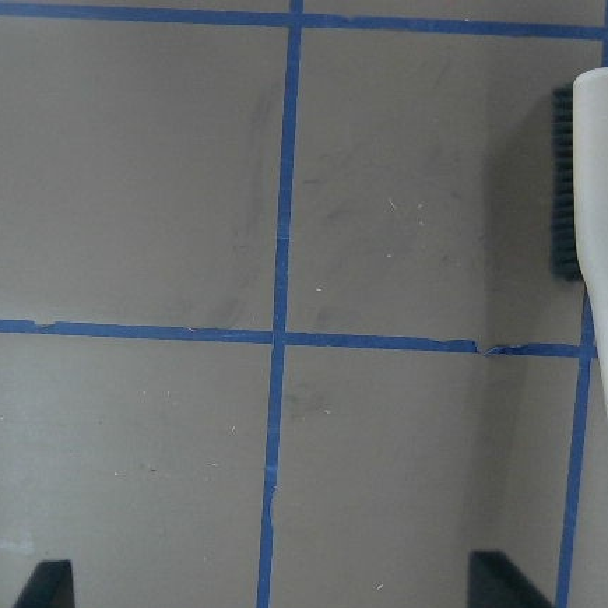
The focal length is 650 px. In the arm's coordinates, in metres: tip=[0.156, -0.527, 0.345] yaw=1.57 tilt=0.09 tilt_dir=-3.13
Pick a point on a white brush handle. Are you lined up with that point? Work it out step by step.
White brush handle: at (601, 91)
Going straight down, the gripper lands at: (238, 406)
Error right in the image: about 0.250 m
Error up in the image: about 0.216 m
Image right, in the arm's axes = (cos(yaw), sin(yaw)) = (cos(1.57), sin(1.57)) = (0.001, 1.000)
Image up, in the arm's axes = (-sin(yaw), cos(yaw)) = (-1.000, 0.001)
Move = error right * image right + error up * image up = 0.250 * (0.001, 1.000) + 0.216 * (-1.000, 0.001) = (-0.216, 0.250) m
New position = tip + move = (0.156, -0.527) + (-0.216, 0.250) = (-0.060, -0.277) m
Length of the move = sqrt((-0.216)^2 + 0.250^2) = 0.330 m
Lined up (within 0.02 m)? 0.330 >= 0.02, so no
